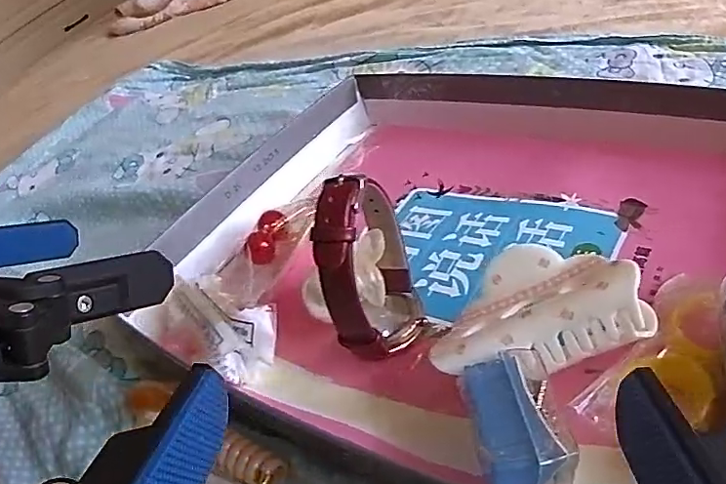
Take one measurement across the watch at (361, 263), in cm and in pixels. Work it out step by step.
True size: about 7.3 cm
Edges: (333, 177), (391, 354)
Size in pixels = sqrt((391 - 333)^2 + (354 - 177)^2) = 186 px
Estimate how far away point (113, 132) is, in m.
0.545
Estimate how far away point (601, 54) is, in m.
0.402
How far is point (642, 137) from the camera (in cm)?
30.3
